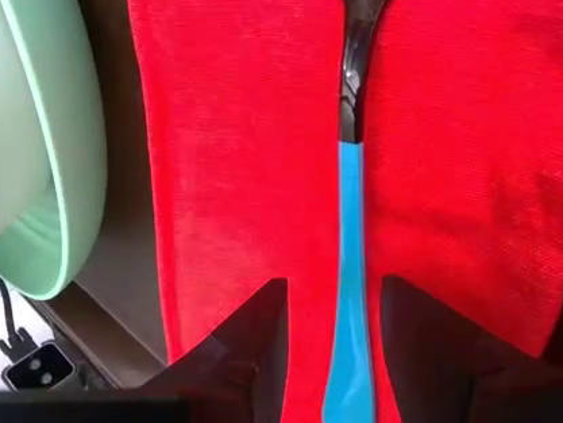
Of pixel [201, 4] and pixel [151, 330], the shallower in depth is pixel [201, 4].
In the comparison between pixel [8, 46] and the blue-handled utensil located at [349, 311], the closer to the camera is the blue-handled utensil located at [349, 311].
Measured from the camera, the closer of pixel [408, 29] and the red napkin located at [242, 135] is pixel [408, 29].
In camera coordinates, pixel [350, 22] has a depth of 3.5 inches.
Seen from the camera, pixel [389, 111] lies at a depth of 3.6 inches.
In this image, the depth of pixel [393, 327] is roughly 3.5 inches.
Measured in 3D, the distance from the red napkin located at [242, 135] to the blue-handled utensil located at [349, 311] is 2.2 inches.
